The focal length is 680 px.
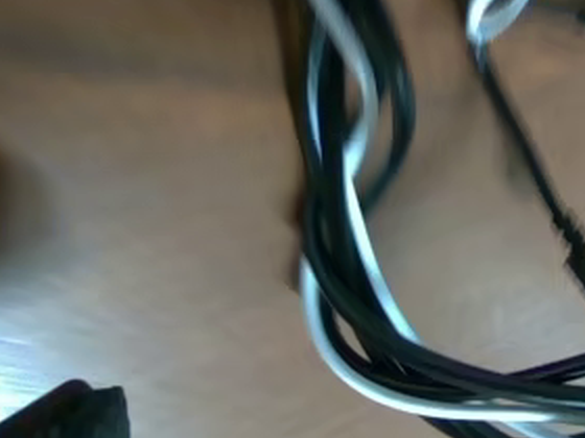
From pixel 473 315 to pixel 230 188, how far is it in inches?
3.85

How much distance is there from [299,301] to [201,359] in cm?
2.6

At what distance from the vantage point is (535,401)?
0.420 ft

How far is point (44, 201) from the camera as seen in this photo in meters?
0.118

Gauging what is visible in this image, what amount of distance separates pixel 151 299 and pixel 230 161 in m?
0.031

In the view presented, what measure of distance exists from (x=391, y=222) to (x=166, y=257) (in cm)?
6.0

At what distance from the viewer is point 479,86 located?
17.4cm

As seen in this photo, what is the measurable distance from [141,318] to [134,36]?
53 mm

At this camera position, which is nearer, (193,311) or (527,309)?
(193,311)

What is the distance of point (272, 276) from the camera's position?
151 mm

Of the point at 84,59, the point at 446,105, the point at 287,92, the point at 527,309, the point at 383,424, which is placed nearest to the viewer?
the point at 84,59

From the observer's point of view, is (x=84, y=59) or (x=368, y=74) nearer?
(x=84, y=59)

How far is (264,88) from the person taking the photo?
0.447 ft

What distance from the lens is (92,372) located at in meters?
0.132

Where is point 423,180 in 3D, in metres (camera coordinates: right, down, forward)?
(0.034, -0.010, 0.171)

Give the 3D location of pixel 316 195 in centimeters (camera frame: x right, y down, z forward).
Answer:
(0.6, -0.5, 14.9)

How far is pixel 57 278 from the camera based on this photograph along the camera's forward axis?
12.3cm

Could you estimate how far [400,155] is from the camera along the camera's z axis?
164 mm

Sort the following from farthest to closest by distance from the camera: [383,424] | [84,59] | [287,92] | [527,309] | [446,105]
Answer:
[527,309] → [383,424] → [446,105] → [287,92] → [84,59]

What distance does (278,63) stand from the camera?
0.448 feet

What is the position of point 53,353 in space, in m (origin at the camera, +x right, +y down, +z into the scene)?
(-0.042, 0.024, 0.127)

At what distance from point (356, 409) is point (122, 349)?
7.2 cm

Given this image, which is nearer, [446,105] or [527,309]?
[446,105]
